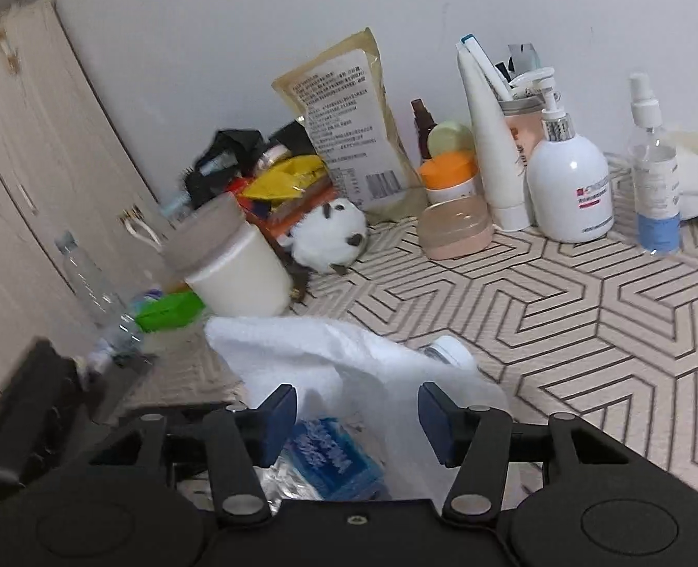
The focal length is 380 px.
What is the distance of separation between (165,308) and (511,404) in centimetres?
51.3

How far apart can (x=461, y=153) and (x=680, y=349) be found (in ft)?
1.043

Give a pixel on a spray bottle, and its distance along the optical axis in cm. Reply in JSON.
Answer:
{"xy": [655, 167], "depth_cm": 19.6}

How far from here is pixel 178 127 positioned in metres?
0.838

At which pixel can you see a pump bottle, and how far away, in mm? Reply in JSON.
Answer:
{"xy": [570, 188], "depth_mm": 267}

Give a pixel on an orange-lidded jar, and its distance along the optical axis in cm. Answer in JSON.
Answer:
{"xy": [448, 178], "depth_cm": 39.4}

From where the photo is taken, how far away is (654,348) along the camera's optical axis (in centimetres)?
18.1

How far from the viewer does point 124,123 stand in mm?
941

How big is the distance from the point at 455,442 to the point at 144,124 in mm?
1112

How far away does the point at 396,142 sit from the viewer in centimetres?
41.7

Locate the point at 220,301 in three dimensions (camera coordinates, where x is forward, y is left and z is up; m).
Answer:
(0.388, 0.134, -0.018)

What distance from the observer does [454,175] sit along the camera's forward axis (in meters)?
0.391

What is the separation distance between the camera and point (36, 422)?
0.394 ft

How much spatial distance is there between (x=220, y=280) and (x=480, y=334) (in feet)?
0.821

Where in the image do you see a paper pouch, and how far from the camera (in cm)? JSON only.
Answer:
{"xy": [352, 126], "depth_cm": 42.8}

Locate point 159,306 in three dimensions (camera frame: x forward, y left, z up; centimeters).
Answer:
(57.1, 30.5, -3.3)

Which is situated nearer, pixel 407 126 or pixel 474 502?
pixel 474 502

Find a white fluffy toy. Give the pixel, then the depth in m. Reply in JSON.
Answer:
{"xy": [329, 237], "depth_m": 0.413}

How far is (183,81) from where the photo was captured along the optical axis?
72.7cm

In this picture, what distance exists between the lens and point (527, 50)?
28.7 centimetres

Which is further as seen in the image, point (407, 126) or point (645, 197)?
point (407, 126)
